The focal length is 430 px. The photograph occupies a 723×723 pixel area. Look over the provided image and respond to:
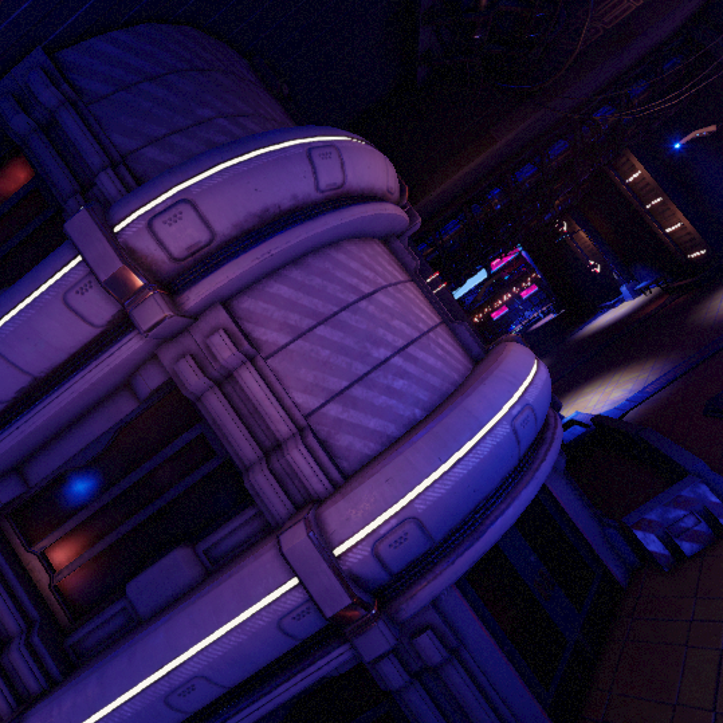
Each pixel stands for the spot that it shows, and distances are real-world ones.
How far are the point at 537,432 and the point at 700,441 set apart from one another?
6.68 metres

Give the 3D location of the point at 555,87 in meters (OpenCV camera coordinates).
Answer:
(5.87, -8.28, 12.98)

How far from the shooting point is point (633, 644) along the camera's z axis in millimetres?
6732

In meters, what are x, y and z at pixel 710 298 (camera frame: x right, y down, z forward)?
(15.00, -2.73, 18.81)

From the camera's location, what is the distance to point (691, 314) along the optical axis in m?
18.5

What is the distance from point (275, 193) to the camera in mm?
5688

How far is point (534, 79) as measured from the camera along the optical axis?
43.2 ft

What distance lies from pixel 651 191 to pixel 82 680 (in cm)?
2806

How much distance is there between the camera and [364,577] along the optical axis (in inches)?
194

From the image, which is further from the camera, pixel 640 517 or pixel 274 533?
pixel 640 517

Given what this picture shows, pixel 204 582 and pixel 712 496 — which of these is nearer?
pixel 204 582

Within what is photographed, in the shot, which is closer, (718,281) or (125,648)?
(125,648)

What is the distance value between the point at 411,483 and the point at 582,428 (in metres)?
11.8

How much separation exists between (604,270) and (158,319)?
33199 mm

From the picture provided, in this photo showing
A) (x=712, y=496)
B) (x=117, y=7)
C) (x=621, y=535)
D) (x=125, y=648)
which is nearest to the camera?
(x=125, y=648)

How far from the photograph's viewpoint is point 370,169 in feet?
23.0

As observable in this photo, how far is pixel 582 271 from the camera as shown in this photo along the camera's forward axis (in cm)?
3567

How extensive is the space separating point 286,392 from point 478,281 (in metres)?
46.1

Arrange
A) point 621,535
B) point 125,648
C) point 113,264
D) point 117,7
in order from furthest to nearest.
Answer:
point 621,535 → point 117,7 → point 125,648 → point 113,264

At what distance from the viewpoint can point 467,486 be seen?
5200 millimetres

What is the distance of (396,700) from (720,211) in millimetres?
24544

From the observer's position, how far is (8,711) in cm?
606

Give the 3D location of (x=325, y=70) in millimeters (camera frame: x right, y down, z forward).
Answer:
(-931, -7428, 10795)
